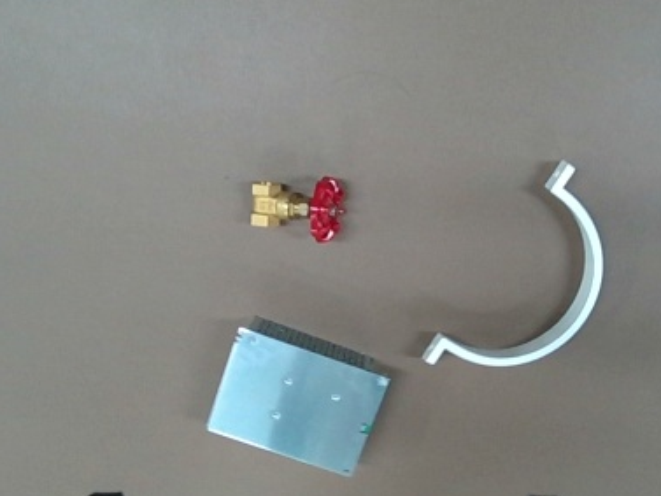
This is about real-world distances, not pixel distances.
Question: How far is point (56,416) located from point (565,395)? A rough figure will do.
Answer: roughly 46 cm

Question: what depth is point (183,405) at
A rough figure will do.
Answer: roughly 61 cm

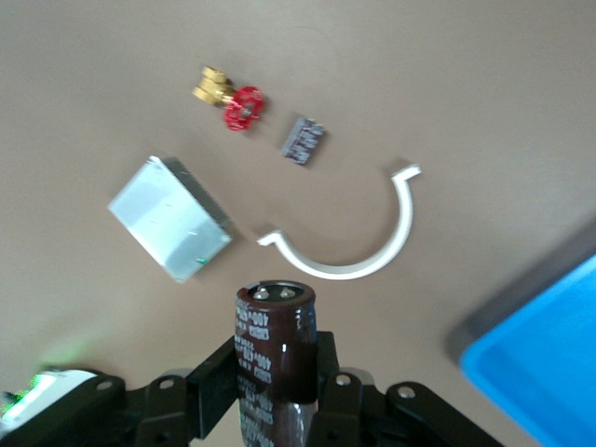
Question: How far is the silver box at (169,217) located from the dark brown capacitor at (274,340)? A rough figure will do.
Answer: roughly 35 cm

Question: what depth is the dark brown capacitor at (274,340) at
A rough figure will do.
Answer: roughly 12 cm

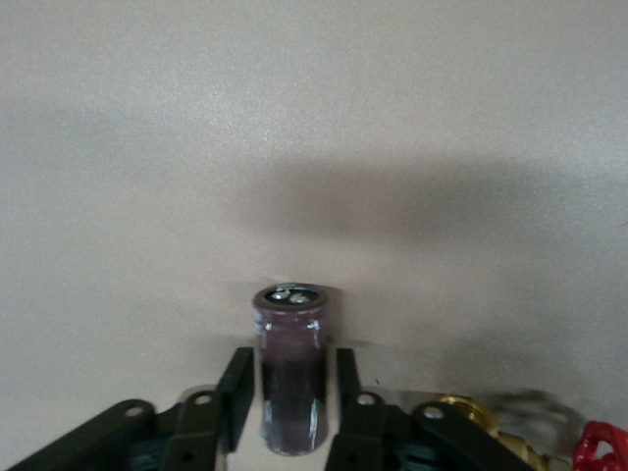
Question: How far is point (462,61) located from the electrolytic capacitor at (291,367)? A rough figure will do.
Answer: roughly 13 cm

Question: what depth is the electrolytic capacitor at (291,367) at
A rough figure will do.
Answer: roughly 14 cm

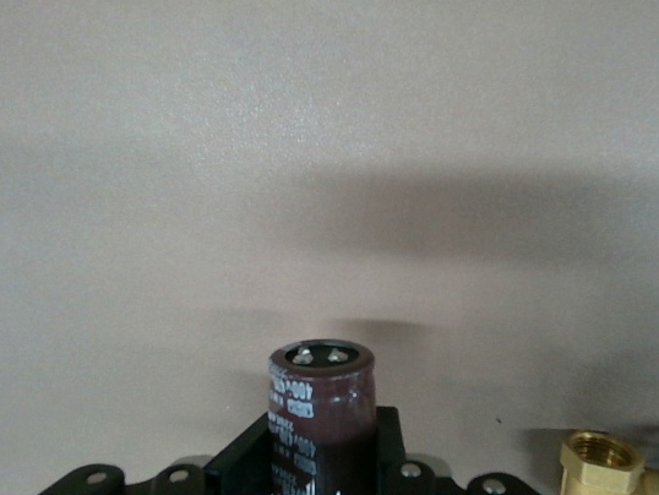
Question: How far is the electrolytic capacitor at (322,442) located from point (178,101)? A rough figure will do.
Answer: roughly 13 cm

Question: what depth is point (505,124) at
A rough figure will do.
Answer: roughly 16 cm

